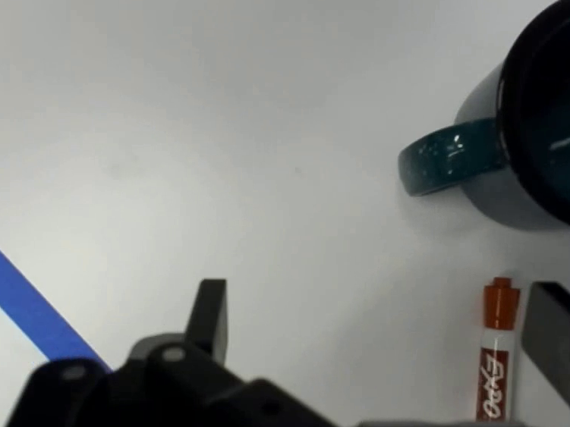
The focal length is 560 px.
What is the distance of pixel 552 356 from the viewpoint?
145 millimetres

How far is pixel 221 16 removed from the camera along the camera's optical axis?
1.091 feet

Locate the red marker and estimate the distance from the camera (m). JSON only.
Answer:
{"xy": [495, 352], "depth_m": 0.312}

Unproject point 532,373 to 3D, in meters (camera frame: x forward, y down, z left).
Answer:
(0.317, 0.091, -0.140)

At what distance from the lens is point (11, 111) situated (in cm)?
33.2

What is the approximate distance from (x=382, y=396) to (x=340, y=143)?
0.15 metres

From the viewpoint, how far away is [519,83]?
24.4 centimetres

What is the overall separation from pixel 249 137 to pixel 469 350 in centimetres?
17.7

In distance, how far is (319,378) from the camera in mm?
321

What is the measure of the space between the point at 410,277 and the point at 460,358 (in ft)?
0.18

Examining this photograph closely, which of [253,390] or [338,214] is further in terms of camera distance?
[338,214]

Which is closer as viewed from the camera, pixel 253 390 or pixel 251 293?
pixel 253 390

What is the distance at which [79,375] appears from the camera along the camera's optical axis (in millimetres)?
103

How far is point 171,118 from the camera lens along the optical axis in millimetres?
330

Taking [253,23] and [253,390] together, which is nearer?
[253,390]

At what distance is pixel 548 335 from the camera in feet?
0.48

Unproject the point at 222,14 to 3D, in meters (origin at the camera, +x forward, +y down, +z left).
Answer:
(0.333, -0.117, 0.037)

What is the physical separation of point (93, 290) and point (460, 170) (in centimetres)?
21.5
